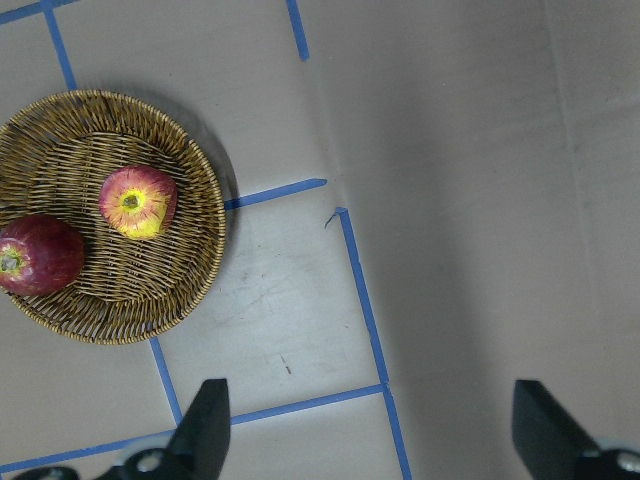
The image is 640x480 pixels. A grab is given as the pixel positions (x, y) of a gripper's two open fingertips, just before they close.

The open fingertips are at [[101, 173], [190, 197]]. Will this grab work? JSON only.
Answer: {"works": true}

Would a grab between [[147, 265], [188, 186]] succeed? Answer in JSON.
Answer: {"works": false, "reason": "slips"}

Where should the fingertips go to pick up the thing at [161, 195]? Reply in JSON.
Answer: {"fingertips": [[133, 153], [151, 247]]}

